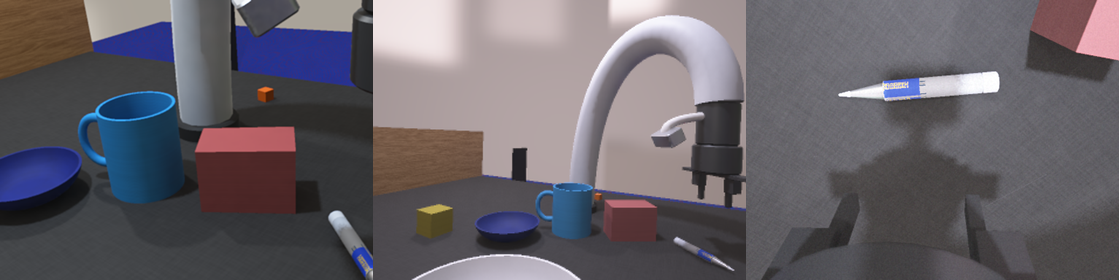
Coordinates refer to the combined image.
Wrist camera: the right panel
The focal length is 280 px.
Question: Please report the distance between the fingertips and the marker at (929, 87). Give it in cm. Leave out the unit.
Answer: 8.3

